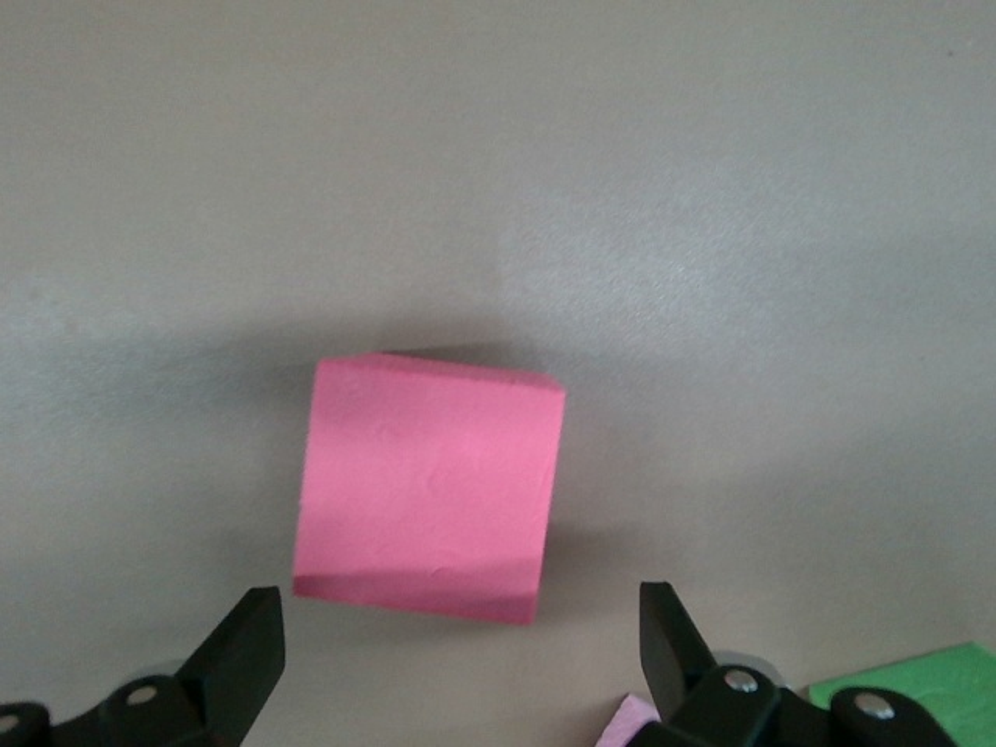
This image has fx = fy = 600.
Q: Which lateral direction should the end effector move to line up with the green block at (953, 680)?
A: Right
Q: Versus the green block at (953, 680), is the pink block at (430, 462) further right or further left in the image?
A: Left
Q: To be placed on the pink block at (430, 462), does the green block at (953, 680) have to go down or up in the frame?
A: Up
